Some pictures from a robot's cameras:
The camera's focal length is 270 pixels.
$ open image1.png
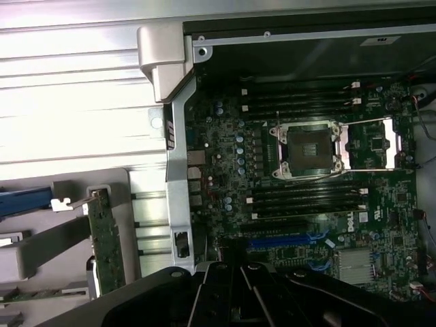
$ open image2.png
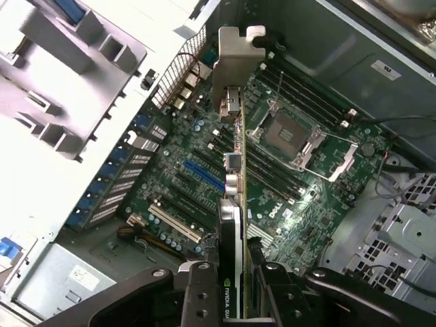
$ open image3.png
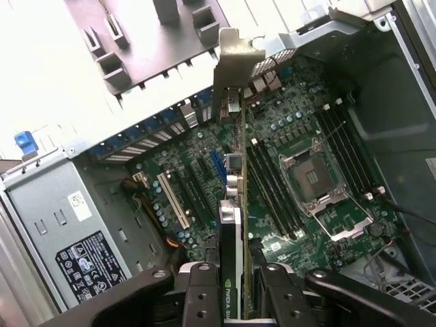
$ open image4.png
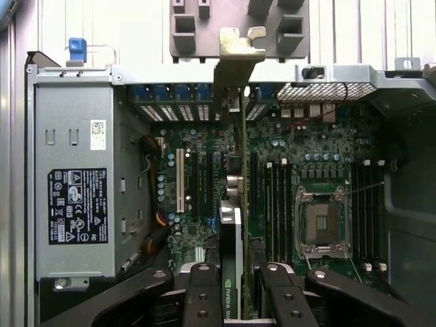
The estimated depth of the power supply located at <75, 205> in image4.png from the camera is 22.4 centimetres.
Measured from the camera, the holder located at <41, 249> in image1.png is 25.7 centimetres away.
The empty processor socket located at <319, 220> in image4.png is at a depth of 37.3 centimetres.
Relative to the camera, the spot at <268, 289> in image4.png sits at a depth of 9.0 centimetres.
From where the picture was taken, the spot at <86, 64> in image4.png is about 24.0 centimetres away.
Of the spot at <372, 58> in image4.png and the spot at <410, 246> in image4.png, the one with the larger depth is the spot at <372, 58> in image4.png.
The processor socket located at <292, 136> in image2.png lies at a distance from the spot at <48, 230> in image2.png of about 32.1 centimetres.
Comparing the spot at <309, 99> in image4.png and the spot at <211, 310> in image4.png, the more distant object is the spot at <309, 99> in image4.png.
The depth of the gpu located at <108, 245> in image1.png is 31.7 centimetres.
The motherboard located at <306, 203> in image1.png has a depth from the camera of 35.1 centimetres.
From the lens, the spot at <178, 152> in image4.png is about 36.0 centimetres away.
